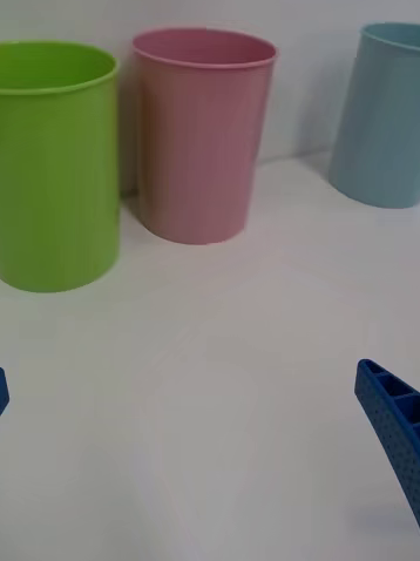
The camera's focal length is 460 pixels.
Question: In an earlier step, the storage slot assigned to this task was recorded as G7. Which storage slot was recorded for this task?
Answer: The recorded storage slot was G7.

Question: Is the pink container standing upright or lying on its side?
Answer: Standing upright.

Question: Which is the more faraway one, the point at column 304, row 450 or the pink bin @ column 203, row 134?
Answer: pink bin @ column 203, row 134

Question: Which is more close to camera, the point at column 22, row 312 or the point at column 295, row 410?
Answer: point at column 295, row 410

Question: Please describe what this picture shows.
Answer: The picture shows a green, a pink and a light blue container on a white surface, with parts of a blue gripper visible at the left and right edges.

Question: Check whether the point at column 393, row 7 lies at a greater depth than the point at column 302, row 547.
Answer: Yes.

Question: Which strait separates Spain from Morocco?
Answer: The Strait of Gibraltar.

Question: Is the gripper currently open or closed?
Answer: The gripper is open.

Question: What depth would a depth sensor at the camera report for the point at column 205, row 105? Measure in inches.
Answer: 18.3

